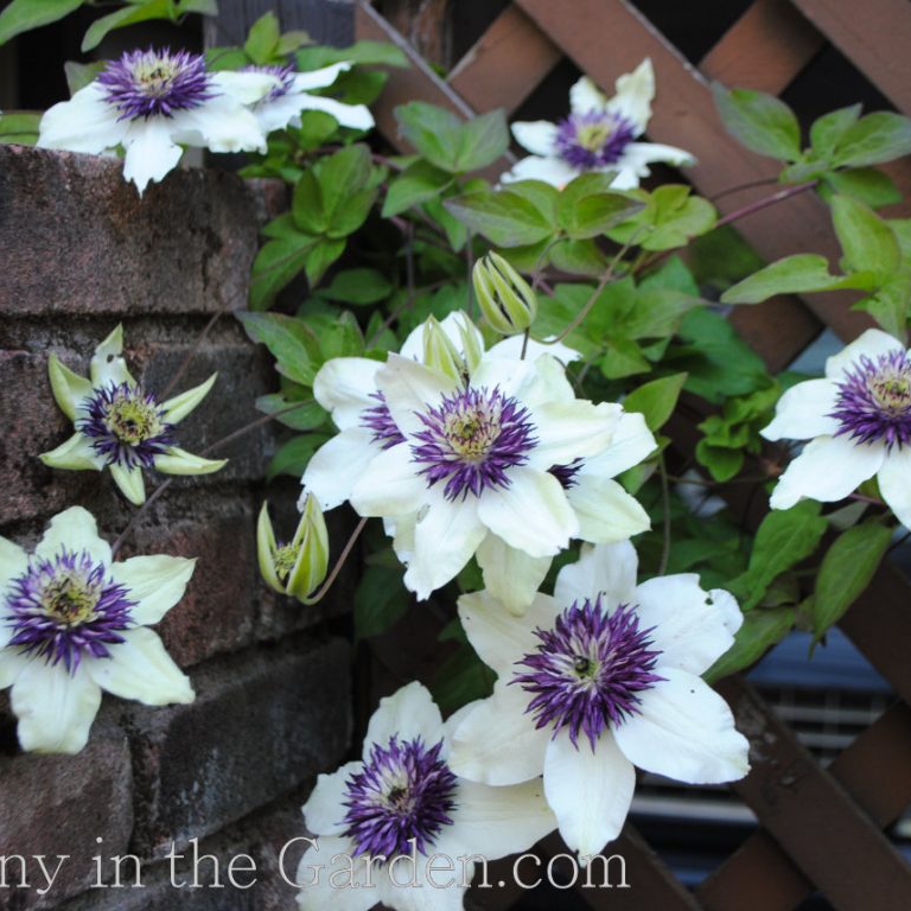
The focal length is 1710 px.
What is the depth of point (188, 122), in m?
0.541
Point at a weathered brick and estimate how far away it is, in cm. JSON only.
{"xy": [239, 741], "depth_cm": 57.6}
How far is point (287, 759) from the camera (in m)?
0.608
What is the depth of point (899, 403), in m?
0.499
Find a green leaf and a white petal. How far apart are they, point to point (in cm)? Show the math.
Green leaf: pixel (789, 279), depth ≈ 55.7 cm
White petal: pixel (685, 733), depth ≈ 48.5 cm
Offset across the image ≈ 14.2 cm
Depth offset = 55.7 − 48.5 = 7.2 cm
Total distance = √(offset across the image² + depth offset²) = √(14.2² + 7.2²) = 15.9 cm
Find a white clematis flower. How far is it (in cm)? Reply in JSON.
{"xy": [600, 692], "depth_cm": 49.3}
